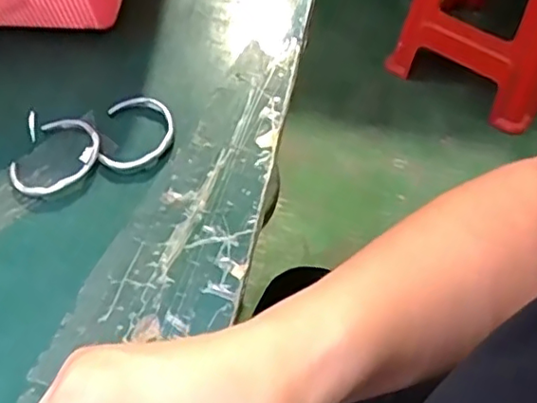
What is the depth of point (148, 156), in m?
0.436
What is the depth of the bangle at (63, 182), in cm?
42.7
